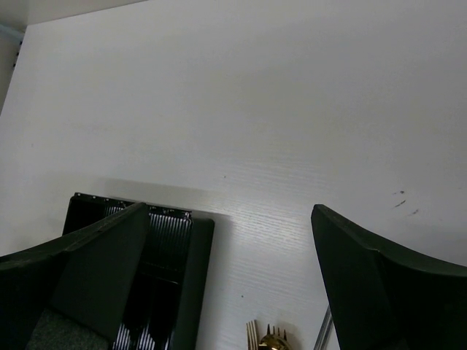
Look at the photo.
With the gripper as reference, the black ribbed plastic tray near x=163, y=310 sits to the left.
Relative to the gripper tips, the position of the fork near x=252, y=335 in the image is lower.
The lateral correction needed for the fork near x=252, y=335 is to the right.
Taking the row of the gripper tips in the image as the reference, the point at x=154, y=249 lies below it.
